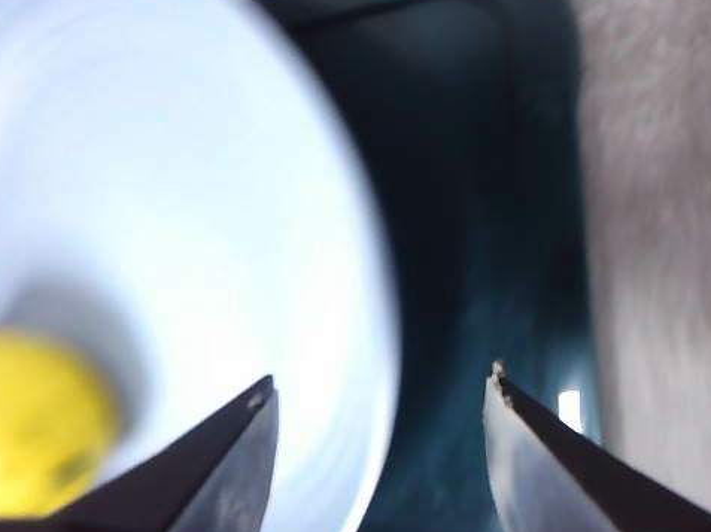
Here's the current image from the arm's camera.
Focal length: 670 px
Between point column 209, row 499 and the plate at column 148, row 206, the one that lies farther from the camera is the plate at column 148, row 206.
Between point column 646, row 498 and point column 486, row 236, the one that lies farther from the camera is point column 486, row 236.
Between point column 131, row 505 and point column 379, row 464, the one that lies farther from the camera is point column 379, row 464.
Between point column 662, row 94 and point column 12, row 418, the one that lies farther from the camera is point column 12, row 418.
